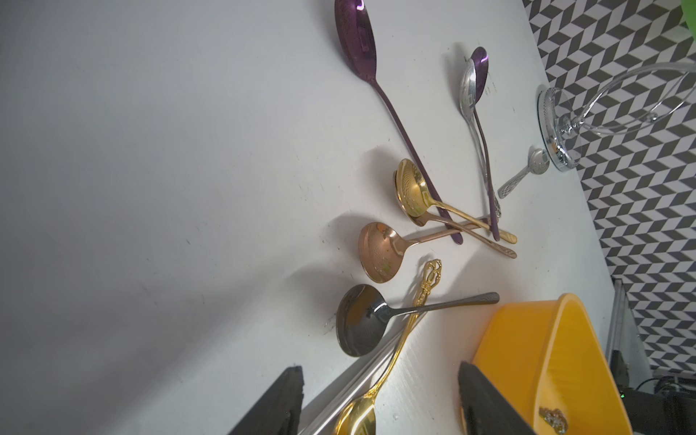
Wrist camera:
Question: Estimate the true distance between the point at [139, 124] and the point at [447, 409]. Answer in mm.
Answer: roughly 271 millimeters

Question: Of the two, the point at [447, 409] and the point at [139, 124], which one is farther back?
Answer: the point at [447, 409]

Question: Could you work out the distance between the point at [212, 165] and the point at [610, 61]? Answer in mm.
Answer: roughly 687 millimeters

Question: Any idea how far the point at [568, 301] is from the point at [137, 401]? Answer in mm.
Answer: roughly 305 millimeters

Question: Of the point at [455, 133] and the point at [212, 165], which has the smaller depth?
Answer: the point at [212, 165]

